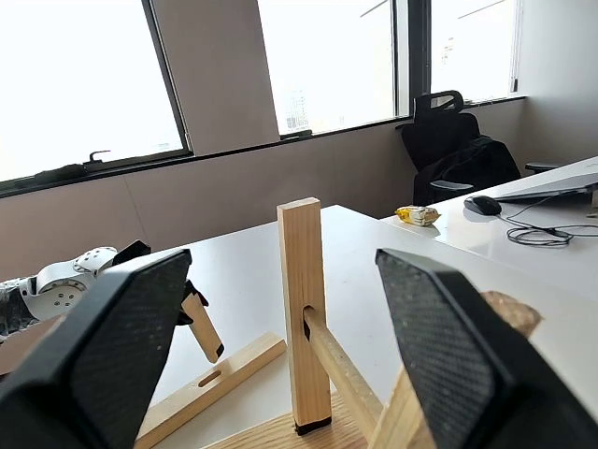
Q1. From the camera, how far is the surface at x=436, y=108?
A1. 166.8 centimetres.

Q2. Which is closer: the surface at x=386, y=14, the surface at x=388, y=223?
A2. The surface at x=388, y=223.

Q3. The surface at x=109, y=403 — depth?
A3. 6.3 centimetres.

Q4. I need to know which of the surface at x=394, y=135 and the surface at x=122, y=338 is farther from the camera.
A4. The surface at x=394, y=135.

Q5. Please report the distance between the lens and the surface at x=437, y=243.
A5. 63.3 centimetres.

